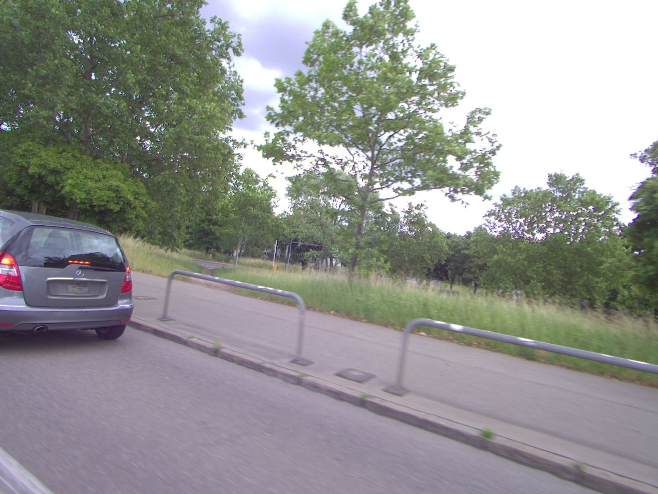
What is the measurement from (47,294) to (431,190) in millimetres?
9467

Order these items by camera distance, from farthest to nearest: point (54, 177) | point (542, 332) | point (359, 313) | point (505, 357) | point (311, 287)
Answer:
point (54, 177)
point (311, 287)
point (359, 313)
point (542, 332)
point (505, 357)

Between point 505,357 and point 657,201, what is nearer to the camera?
point 505,357

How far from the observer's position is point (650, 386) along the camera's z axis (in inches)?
248

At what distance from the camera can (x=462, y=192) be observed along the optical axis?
42.9 feet

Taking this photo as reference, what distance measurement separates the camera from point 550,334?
808 centimetres

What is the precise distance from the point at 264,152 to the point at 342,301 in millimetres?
4695

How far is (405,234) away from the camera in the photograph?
2141 inches

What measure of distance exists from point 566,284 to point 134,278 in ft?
139

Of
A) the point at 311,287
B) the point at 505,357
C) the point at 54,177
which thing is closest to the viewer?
the point at 505,357

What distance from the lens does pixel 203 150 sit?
1926 cm

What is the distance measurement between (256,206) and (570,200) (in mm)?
32180

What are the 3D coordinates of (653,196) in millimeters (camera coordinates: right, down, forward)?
(6789, -1003, 8392)

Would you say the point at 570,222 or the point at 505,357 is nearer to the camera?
the point at 505,357

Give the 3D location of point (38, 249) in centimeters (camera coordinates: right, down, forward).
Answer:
(-305, 3, 431)

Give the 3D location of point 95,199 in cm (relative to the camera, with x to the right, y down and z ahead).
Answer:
(-950, -185, 1674)

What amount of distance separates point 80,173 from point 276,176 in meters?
11.0

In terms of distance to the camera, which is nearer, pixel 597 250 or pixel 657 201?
pixel 657 201

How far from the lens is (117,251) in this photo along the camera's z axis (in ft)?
18.4

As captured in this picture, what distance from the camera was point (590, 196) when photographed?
3529 cm

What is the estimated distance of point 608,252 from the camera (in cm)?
3427

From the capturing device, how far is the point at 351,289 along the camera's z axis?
11590mm

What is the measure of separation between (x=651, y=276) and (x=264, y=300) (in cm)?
889
